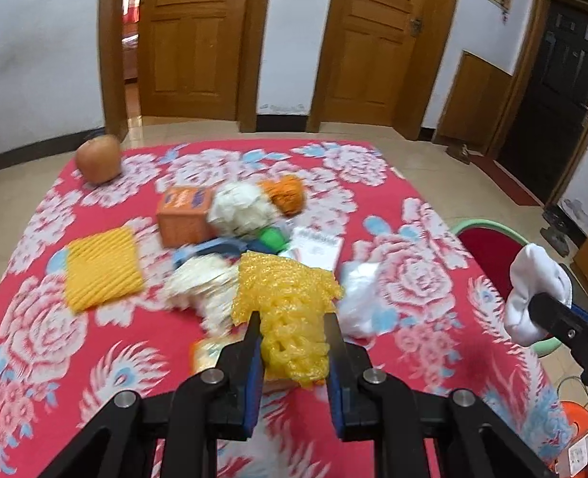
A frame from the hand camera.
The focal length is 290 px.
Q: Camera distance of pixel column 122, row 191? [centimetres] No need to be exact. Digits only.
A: 33
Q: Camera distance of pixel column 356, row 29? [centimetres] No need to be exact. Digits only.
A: 166
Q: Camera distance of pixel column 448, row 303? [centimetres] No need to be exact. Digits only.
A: 26
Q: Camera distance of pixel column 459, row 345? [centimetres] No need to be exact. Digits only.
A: 22
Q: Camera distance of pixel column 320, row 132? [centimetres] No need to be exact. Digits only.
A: 196
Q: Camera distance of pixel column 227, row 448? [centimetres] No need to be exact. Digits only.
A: 15
